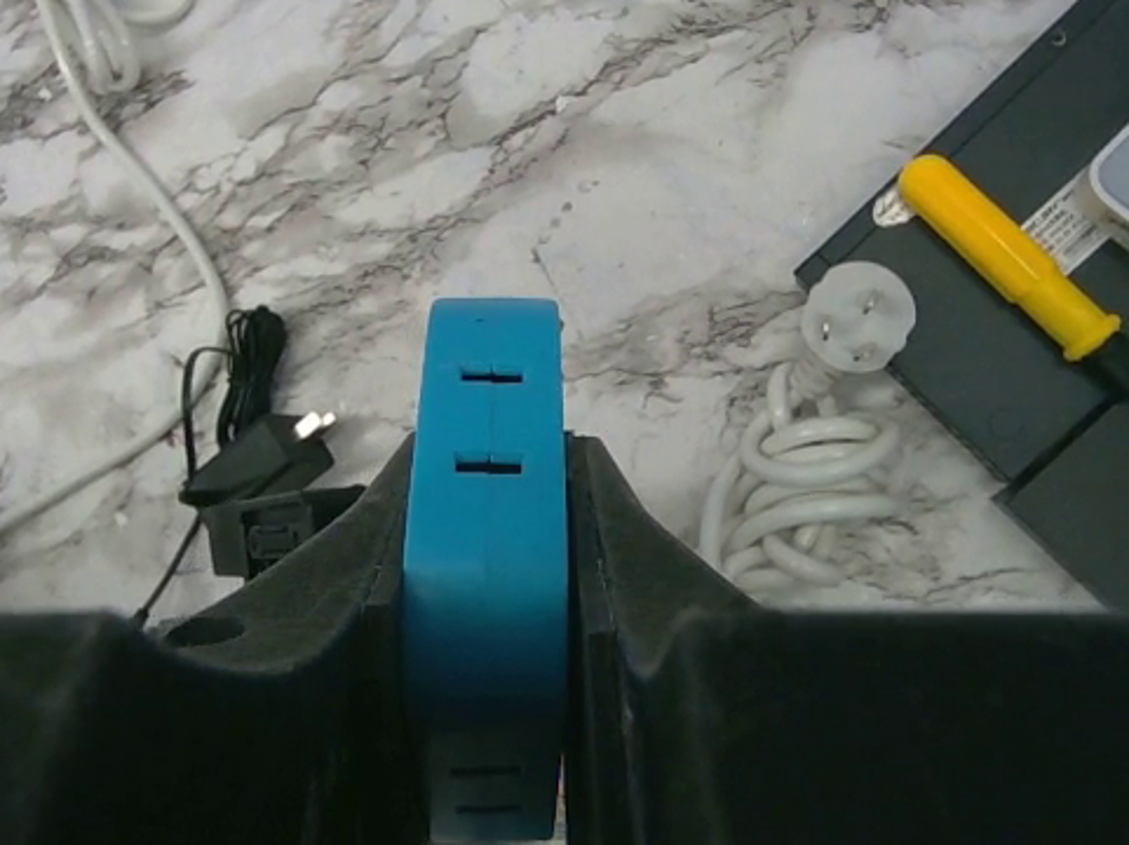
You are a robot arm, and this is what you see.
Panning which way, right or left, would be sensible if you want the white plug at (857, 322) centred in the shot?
right

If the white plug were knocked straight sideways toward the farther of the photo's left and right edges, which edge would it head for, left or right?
left

